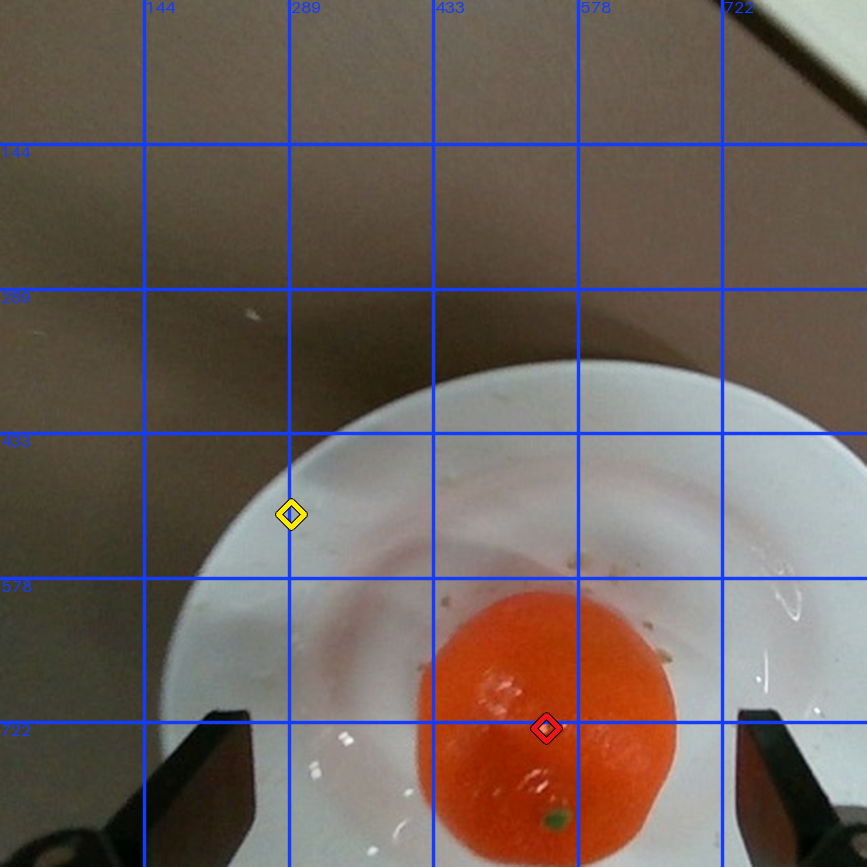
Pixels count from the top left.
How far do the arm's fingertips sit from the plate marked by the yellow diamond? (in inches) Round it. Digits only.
3
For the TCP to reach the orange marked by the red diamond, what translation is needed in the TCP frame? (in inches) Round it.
right 0; down 1; forward 1
